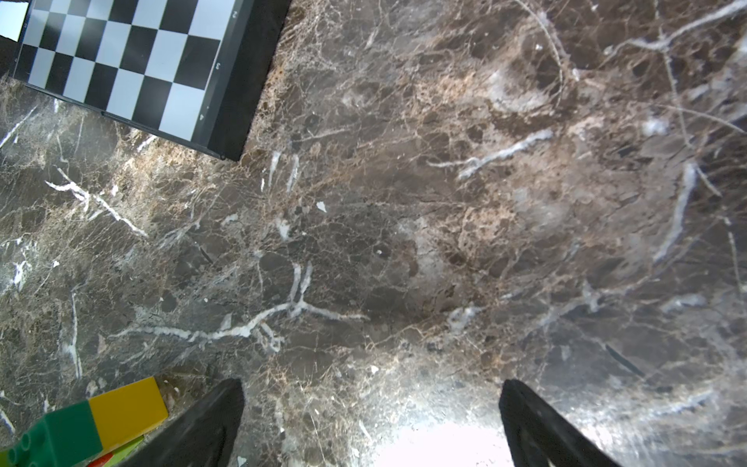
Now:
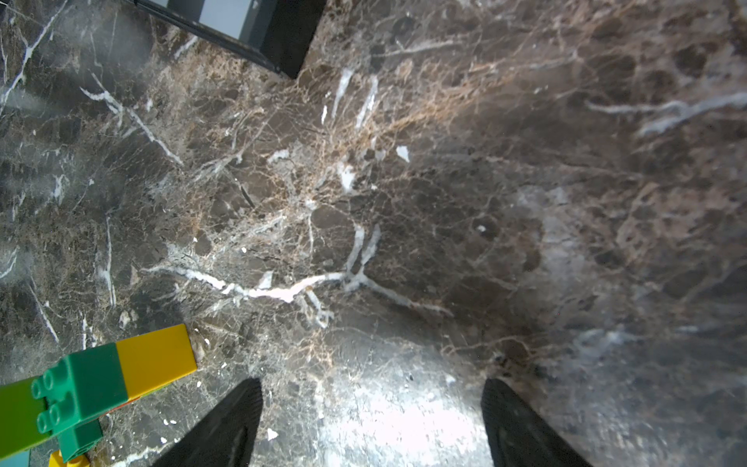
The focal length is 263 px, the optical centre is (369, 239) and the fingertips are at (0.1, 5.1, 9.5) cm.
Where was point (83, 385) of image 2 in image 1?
[61, 442]
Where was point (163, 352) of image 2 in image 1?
[136, 402]
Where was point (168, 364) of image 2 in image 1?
[140, 413]
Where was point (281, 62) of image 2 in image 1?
[225, 151]
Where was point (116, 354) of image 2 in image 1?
[89, 410]
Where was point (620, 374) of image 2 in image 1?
[477, 336]
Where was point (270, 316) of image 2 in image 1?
[232, 352]
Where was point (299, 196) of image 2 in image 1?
[248, 248]
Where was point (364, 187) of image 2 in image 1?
[297, 234]
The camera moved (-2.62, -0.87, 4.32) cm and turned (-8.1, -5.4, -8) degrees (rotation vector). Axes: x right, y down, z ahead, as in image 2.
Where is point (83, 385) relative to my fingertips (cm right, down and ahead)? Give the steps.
Match in image 1: (61, 442)
Lens distortion: small, but non-square pixels can throw off triangulation
Estimated depth ≈ 13.3 cm
Right of the camera ≈ -14.5 cm
Down from the camera ≈ 6.9 cm
From the fingertips = (right, down, depth) - fingertips = (-14.5, 6.9, 13.3) - (0.1, 5.1, 9.5) = (-14.6, 1.8, 3.8) cm
Between the fingers? no
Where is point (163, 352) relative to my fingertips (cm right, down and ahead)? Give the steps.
Match in image 1: (136, 402)
Lens distortion: small, but non-square pixels can throw off triangulation
Estimated depth ≈ 16.7 cm
Right of the camera ≈ -13.1 cm
Down from the camera ≈ 6.7 cm
From the fingertips = (right, down, depth) - fingertips = (-13.1, 6.7, 16.7) - (0.1, 5.1, 9.5) = (-13.2, 1.6, 7.2) cm
Between the fingers? no
